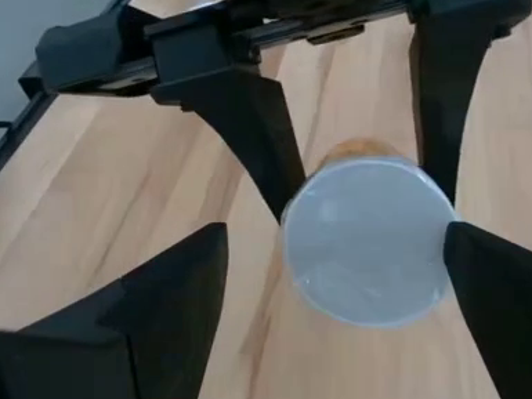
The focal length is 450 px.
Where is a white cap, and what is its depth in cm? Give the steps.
Pixel: (371, 214)
Edges: (369, 158), (369, 326)
Span in pixels = 326 - 158 = 168 px
Actual span ≈ 4.5 cm
Distance from the camera = focal length · actual span / span in pixels = 450 · 4.5 / 168 = 12.1 cm
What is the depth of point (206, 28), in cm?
13.3
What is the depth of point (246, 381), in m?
0.256
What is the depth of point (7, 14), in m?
1.849
